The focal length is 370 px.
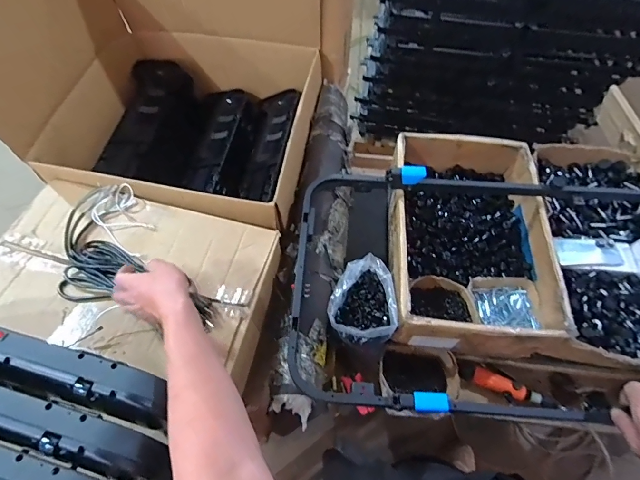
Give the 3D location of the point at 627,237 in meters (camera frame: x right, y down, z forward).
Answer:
(0.771, -0.005, 0.926)

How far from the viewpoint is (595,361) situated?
0.774m

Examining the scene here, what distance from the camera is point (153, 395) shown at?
0.485 m

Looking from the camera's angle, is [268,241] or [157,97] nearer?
[268,241]

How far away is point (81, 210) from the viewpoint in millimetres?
763

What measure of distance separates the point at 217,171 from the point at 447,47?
1.090 metres

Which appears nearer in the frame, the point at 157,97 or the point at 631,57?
the point at 157,97

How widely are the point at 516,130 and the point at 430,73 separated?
27.09 inches

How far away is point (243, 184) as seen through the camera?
0.980 metres

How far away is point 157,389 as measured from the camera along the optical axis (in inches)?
19.32

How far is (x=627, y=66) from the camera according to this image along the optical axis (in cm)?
142.9

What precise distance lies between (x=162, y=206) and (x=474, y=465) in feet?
4.346

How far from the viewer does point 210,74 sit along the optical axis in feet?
3.697

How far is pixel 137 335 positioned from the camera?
672mm

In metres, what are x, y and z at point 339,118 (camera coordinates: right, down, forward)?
(0.054, -0.333, 1.009)

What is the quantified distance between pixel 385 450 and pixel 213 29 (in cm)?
151.1

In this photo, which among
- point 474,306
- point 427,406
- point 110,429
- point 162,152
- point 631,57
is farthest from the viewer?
point 631,57

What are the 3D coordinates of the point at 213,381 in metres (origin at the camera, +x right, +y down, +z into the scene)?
(-0.134, 0.178, 0.466)

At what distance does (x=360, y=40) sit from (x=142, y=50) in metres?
1.904

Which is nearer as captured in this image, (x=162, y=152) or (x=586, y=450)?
(x=162, y=152)

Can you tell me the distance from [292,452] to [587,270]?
3.549 ft

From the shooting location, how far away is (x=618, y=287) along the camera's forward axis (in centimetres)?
87.6

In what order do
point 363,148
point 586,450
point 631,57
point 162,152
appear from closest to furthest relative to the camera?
point 162,152 → point 586,450 → point 631,57 → point 363,148
